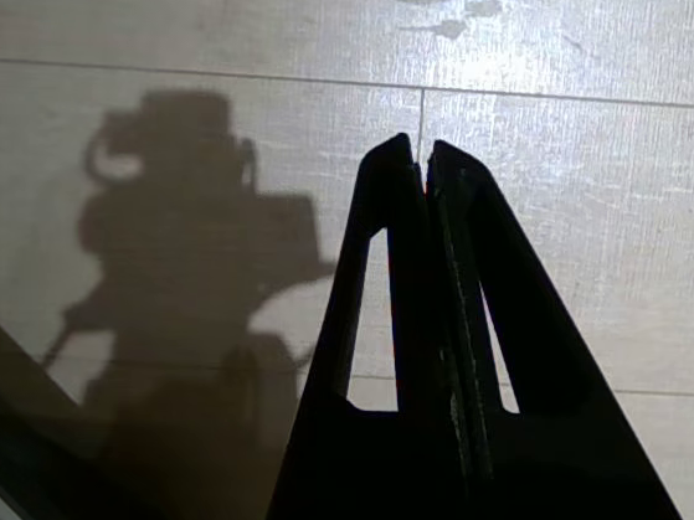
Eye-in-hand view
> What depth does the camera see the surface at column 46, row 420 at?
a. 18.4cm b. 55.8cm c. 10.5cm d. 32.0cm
b
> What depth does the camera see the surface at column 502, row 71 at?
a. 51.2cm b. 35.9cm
a
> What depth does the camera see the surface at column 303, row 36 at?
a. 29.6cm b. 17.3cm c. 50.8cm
c
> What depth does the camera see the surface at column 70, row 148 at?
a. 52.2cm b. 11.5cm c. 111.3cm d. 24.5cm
a
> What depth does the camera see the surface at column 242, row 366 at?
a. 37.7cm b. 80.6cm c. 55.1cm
c
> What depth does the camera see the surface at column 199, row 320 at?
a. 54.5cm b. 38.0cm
a
